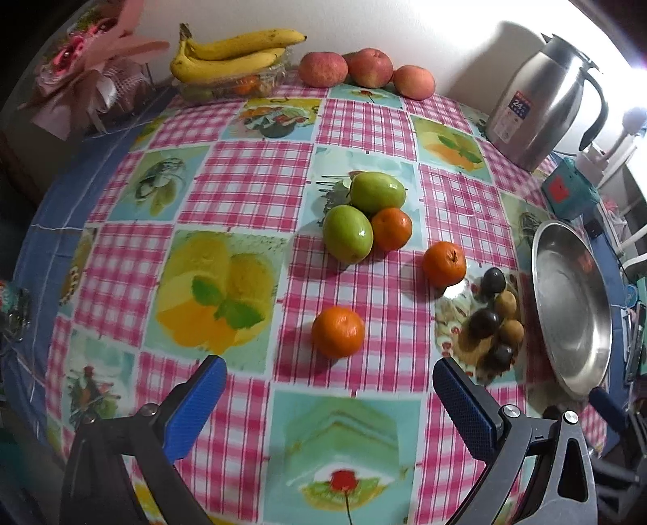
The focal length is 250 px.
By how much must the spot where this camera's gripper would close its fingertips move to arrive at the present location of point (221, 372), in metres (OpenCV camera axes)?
(-0.048, 0.005, -0.030)

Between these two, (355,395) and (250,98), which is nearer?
(355,395)

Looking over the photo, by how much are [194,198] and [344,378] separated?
22.4 cm

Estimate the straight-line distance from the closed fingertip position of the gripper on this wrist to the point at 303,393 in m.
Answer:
0.063

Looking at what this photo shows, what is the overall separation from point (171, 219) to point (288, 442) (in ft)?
0.760

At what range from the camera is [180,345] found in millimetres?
173

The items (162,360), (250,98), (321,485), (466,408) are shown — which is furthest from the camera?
(250,98)

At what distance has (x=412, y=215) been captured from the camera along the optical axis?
0.231m

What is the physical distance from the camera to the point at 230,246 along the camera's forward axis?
0.206 metres

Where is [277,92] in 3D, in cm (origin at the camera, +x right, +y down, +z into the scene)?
(-8.0, -30.5, 30.2)

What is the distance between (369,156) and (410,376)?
23.3 cm

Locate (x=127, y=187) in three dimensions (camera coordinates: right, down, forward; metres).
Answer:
(-0.258, -0.125, 0.223)

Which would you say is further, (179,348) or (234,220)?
(234,220)

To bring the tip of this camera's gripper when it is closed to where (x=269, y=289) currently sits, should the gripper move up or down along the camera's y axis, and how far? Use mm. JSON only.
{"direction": "up", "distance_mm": 31}

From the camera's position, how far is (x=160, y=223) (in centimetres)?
20.9

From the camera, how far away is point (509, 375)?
0.600 ft

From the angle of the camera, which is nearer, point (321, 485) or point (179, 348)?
point (321, 485)

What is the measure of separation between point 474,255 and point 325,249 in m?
0.153

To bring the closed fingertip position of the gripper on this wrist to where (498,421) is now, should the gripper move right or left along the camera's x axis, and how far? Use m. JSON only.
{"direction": "right", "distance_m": 0.055}

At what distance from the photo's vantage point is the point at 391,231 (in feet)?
0.623

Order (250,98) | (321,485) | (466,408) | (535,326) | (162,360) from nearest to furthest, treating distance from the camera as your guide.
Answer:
1. (466,408)
2. (321,485)
3. (162,360)
4. (535,326)
5. (250,98)

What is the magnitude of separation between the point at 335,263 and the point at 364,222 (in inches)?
1.72

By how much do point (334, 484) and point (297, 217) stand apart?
229mm

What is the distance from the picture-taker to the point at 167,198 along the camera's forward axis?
0.721 ft

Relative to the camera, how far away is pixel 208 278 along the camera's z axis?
7.67 inches

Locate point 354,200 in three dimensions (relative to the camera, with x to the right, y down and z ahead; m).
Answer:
(0.023, -0.073, 0.209)

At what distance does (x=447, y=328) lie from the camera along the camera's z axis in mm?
196
